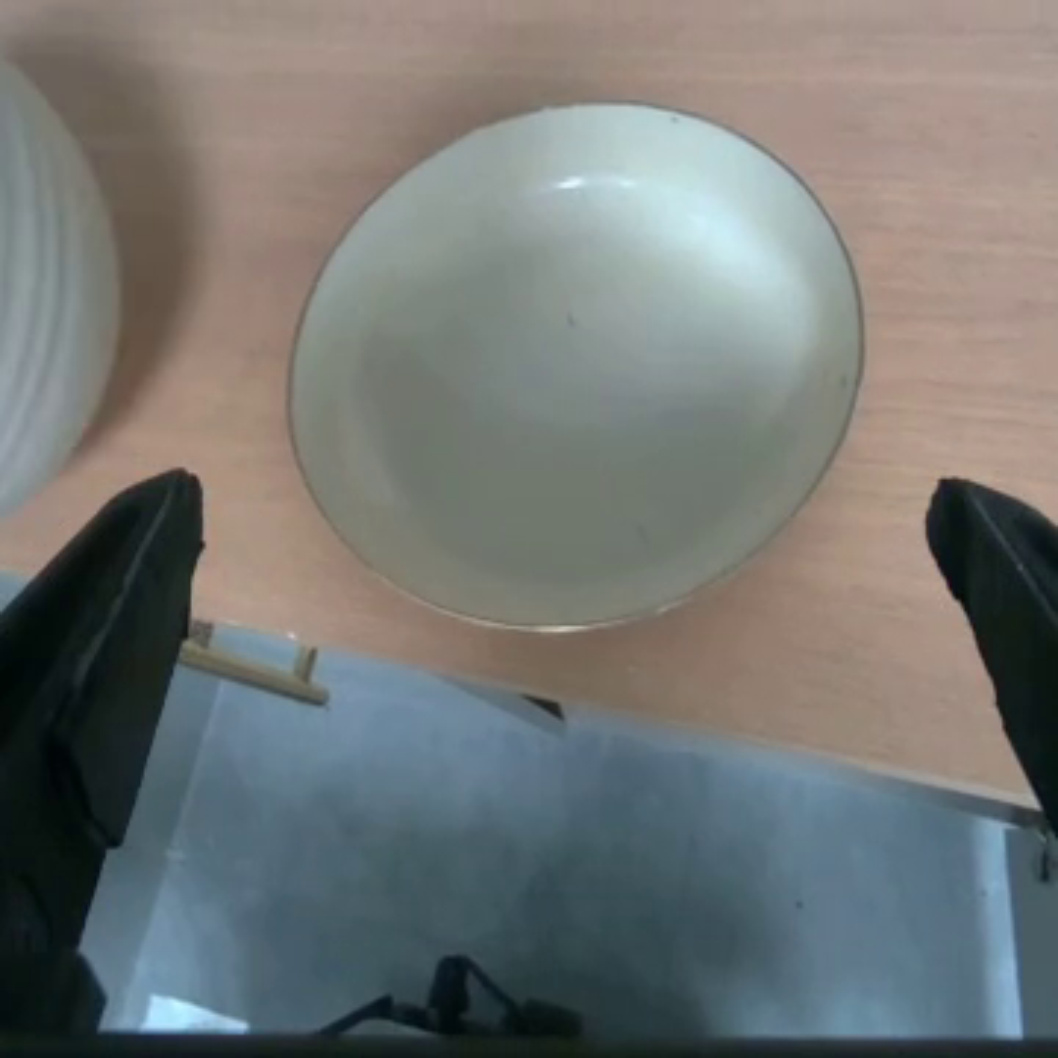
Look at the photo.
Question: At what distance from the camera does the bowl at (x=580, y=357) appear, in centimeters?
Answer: 28.7 cm.

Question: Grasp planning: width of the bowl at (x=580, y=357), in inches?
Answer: 6.1 in.

